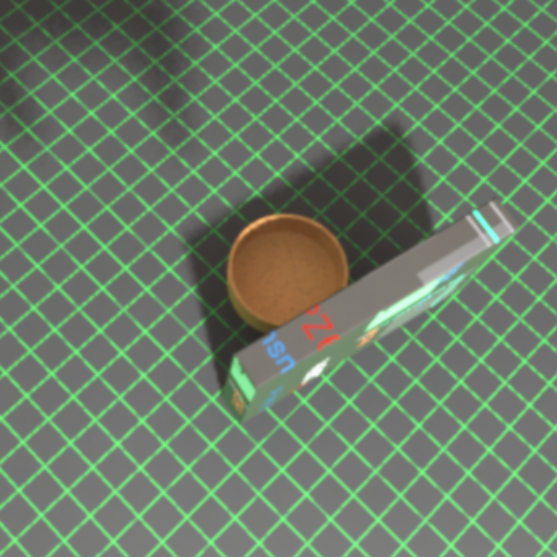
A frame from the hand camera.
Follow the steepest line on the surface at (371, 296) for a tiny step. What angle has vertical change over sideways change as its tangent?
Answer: 0°
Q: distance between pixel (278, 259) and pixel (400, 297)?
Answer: 10.6 cm
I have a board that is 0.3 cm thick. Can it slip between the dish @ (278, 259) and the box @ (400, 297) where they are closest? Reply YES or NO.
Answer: YES
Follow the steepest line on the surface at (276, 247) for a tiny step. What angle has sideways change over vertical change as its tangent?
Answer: 90°
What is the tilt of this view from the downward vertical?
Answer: 22°
